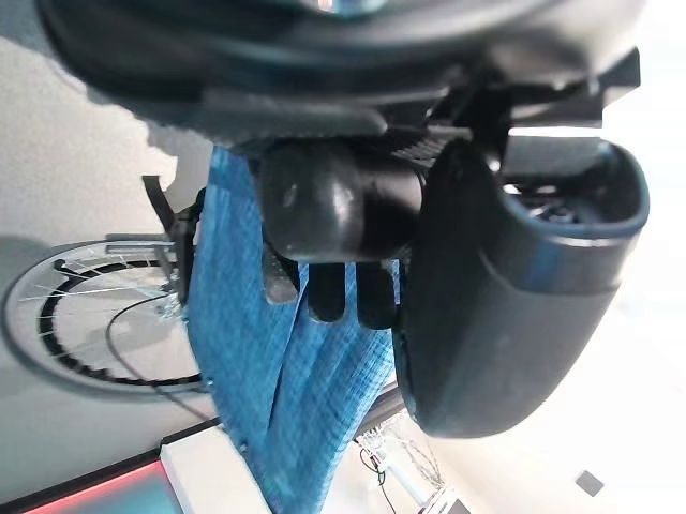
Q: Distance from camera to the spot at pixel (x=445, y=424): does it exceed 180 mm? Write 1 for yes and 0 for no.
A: 0
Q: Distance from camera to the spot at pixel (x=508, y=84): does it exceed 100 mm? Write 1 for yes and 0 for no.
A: 0
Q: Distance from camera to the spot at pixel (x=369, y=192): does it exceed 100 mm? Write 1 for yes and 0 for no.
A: 0
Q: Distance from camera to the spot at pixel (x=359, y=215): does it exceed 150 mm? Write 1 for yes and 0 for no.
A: 0
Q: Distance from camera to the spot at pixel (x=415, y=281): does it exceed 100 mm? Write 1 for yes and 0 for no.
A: 0
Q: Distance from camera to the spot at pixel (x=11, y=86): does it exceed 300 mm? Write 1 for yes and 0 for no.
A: 1
